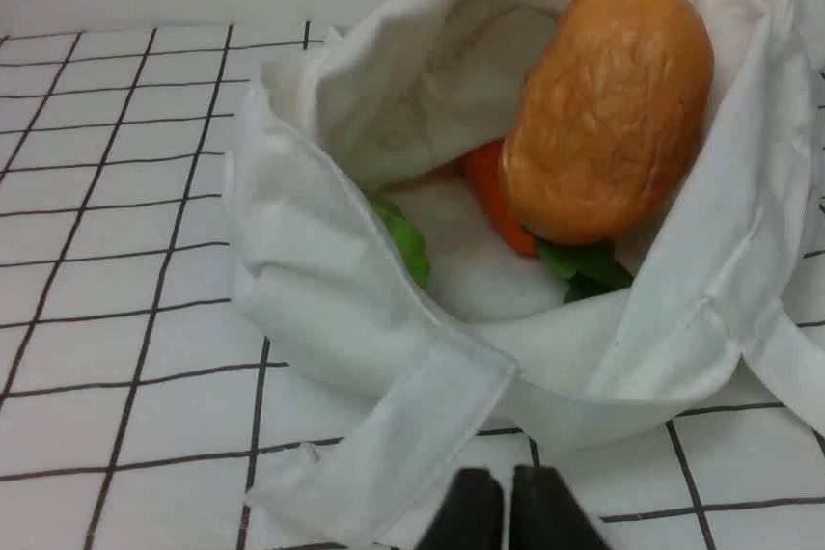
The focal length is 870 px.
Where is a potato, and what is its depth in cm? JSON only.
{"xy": [608, 102], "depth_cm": 28.1}
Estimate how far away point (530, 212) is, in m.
0.304
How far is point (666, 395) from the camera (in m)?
0.277
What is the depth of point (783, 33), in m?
0.309
